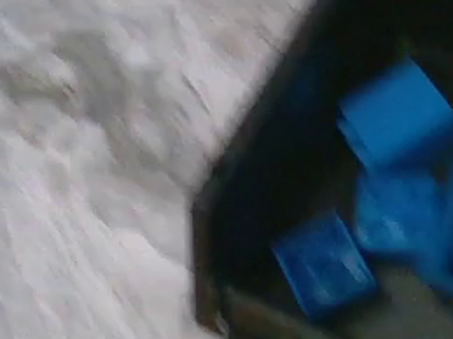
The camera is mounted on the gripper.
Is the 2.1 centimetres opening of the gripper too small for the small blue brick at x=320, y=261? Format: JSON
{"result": true}
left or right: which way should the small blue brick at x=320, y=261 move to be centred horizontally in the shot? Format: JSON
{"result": "left"}
